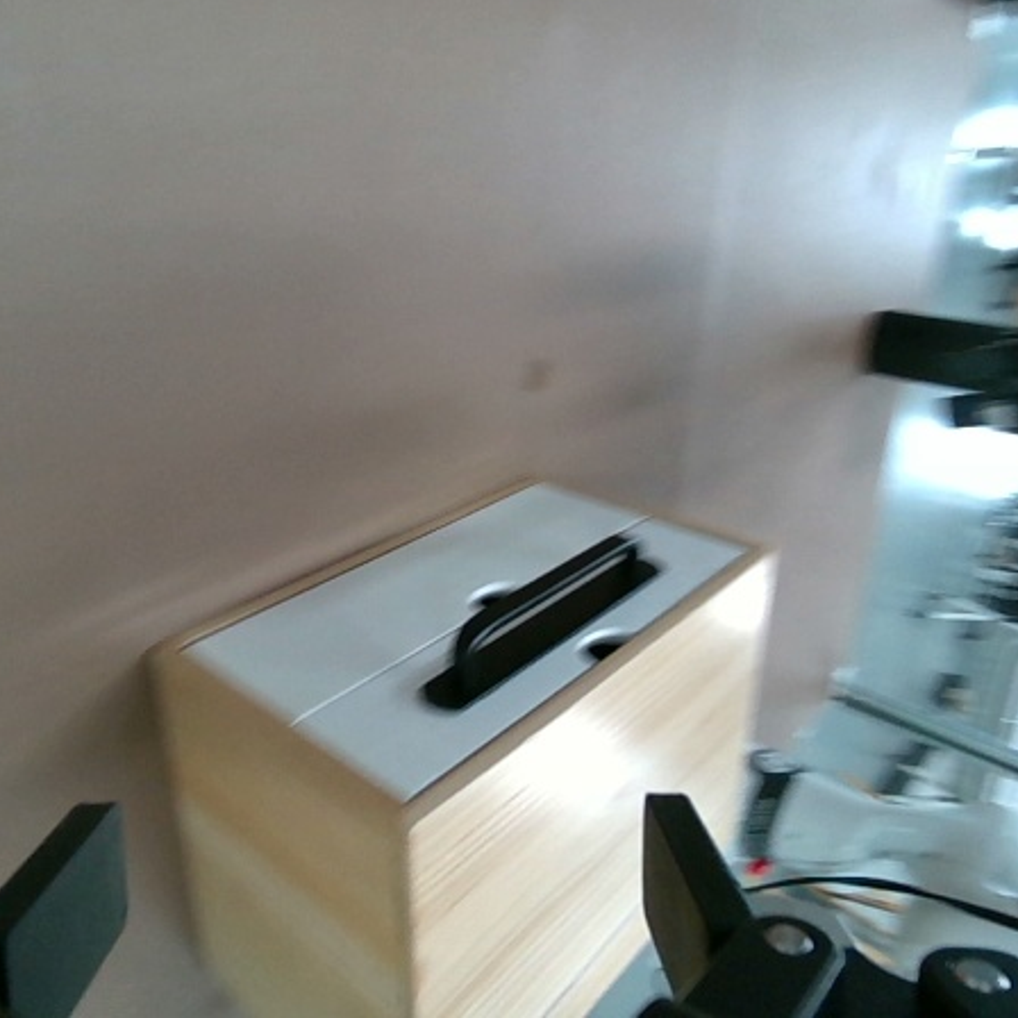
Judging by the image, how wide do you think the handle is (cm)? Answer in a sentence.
The true width of the handle is 4.0 cm.
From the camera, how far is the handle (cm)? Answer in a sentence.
The z-distance from the camera to the handle is 49.3 cm.
